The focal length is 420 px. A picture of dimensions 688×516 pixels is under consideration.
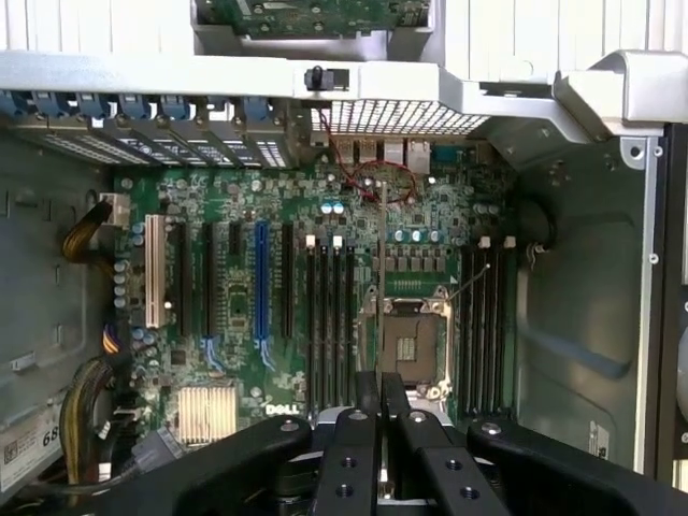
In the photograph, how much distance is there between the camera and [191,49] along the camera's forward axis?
0.344m

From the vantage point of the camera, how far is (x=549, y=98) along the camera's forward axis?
0.209m

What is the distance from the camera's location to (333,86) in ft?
0.613

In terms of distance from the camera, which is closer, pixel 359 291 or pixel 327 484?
pixel 327 484

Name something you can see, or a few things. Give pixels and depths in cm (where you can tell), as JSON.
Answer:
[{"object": "CPU socket", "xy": [414, 345], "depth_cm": 34.5}, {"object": "ram", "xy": [383, 259]}]

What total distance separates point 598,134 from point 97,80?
232 mm

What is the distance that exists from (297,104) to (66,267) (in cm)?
19.4

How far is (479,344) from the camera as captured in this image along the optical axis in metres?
0.346

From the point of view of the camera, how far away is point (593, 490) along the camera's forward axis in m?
0.079

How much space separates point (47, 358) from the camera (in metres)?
0.266

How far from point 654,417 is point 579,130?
0.145 meters

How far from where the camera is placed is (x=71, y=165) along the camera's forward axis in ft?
0.939

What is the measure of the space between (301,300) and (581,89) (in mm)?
232

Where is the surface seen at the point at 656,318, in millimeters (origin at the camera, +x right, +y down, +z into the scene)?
(151, 27, 202)

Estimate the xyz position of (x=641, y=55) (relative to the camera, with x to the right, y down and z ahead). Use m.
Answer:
(0.138, -0.096, 0.194)

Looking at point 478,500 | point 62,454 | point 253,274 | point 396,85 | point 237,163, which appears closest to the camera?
point 478,500

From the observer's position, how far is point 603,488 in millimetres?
78

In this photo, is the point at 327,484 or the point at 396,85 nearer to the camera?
the point at 327,484
